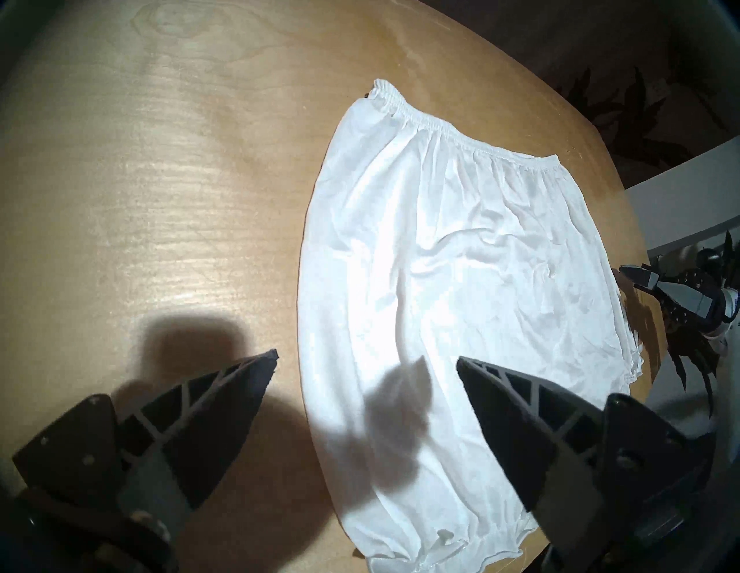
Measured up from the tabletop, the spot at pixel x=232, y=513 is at 0.0 centimeters.
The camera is 12.7 centimeters above the tabletop.
